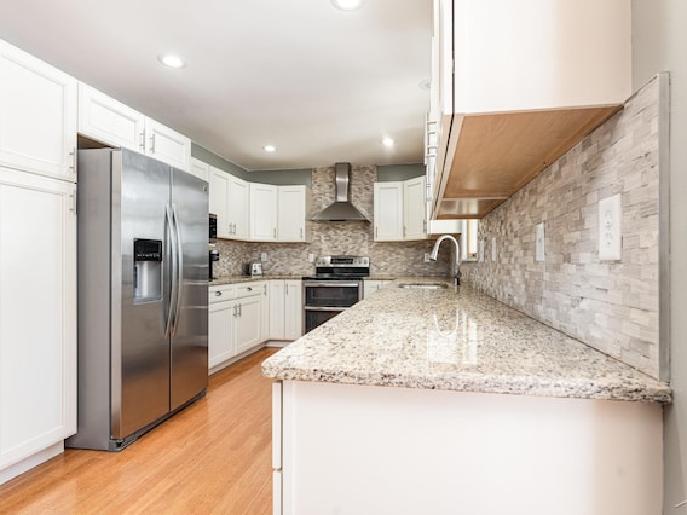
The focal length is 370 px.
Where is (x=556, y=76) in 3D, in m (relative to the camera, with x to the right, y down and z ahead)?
(0.39, -0.33, 0.66)

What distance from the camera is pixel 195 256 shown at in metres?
2.84

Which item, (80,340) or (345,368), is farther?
(80,340)

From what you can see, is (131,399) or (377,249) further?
(377,249)

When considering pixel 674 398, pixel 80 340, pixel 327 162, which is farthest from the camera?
pixel 327 162

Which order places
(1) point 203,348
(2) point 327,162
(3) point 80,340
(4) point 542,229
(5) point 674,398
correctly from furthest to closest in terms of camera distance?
(2) point 327,162 > (1) point 203,348 > (3) point 80,340 > (4) point 542,229 > (5) point 674,398

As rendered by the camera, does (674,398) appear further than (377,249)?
No

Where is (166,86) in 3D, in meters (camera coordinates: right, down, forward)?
(-1.33, -1.29, 2.83)

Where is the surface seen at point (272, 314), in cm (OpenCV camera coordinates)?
(-89, 73, 470)

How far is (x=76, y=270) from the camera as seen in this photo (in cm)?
218

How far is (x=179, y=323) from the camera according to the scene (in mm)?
2644

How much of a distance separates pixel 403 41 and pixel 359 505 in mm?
2352

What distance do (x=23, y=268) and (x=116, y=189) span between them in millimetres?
598

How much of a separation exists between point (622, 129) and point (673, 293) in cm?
32

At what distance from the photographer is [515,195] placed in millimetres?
1451

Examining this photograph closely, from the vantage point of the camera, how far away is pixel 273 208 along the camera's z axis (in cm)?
496

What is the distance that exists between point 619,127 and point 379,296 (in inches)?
54.0

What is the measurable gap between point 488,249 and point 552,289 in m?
1.10

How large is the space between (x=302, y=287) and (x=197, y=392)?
201 centimetres

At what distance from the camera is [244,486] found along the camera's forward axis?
178cm

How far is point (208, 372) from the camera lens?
10.8 feet

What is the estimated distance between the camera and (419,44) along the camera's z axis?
87.0 inches

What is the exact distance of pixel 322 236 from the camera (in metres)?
5.22
